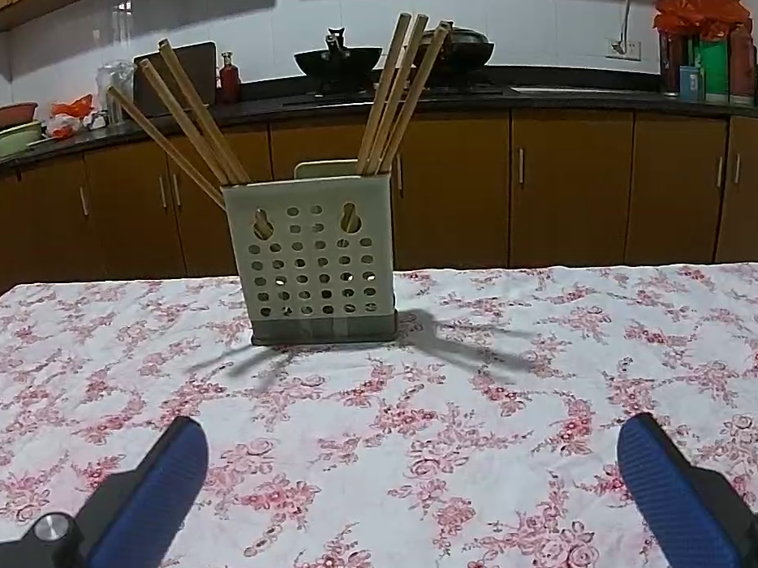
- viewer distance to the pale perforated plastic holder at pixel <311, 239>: 386 millimetres
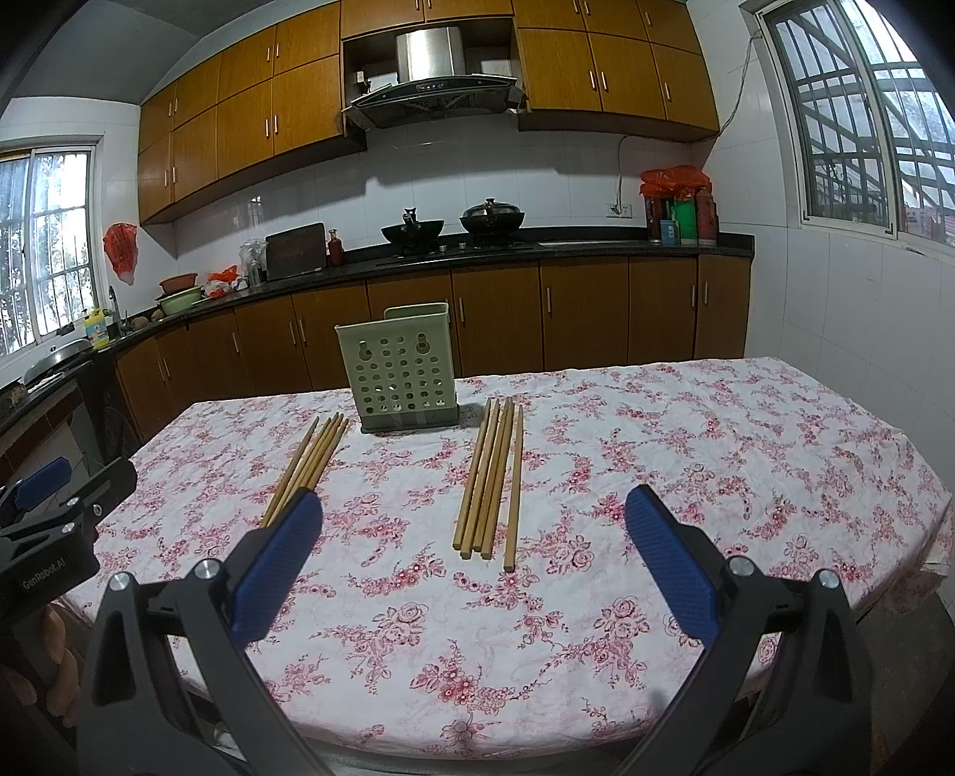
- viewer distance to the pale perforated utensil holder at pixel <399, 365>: 427 millimetres
